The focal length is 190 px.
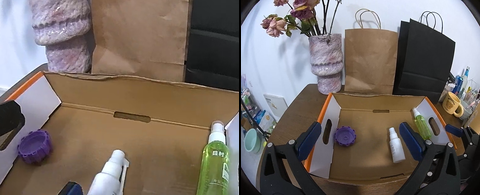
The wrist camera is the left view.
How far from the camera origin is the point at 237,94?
8.04 inches

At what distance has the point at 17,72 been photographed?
707 millimetres

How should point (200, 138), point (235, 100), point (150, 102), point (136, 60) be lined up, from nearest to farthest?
point (235, 100) → point (200, 138) → point (150, 102) → point (136, 60)

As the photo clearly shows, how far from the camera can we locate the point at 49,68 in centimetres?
42.8

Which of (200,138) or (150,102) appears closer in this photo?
(200,138)

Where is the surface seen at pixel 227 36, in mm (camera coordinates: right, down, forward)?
(144, -91, 227)

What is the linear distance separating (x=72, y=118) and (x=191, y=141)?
189 millimetres

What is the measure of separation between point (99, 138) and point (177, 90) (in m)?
0.125

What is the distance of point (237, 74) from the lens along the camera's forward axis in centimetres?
24.4

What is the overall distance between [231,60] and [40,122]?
31.0cm

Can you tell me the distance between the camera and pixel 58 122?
0.305m

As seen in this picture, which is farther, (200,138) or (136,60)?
(136,60)

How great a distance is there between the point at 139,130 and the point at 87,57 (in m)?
0.242

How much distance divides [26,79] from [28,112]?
24.2 cm

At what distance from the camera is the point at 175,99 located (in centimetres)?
24.6

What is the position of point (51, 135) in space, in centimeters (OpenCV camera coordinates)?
(-10.8, 5.4, 28.1)

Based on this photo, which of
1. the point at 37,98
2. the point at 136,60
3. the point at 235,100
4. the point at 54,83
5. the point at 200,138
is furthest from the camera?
the point at 136,60

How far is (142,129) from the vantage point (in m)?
0.268

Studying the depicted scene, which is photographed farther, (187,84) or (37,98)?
(37,98)

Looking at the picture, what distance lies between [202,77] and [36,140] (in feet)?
0.863

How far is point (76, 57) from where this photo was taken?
413 mm

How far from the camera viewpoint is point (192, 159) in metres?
0.213

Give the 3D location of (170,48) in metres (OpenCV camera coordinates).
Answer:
(0.084, -0.085, 0.314)
